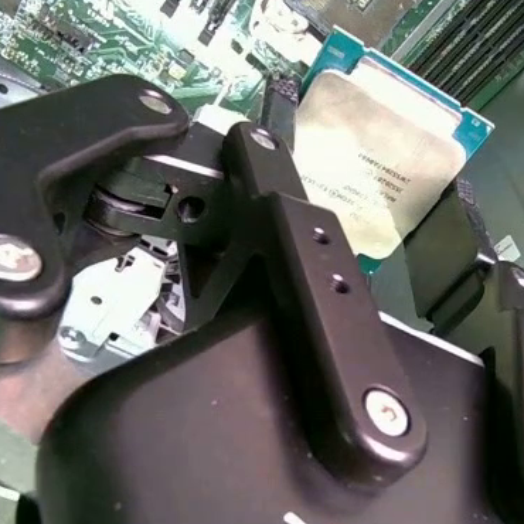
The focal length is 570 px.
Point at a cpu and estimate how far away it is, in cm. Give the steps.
Pixel: (380, 152)
Edge pixels: (299, 107), (438, 197)
Size in the image = sqrt((438 - 299)^2 + (197 - 107)^2) = 166 px
Real size: about 4.1 cm
Depth = focal length * real size / size in the image = 570 * 4.1 / 166 = 14.1 cm
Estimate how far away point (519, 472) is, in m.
0.069
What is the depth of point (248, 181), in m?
0.091
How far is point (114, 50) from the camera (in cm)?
28.5
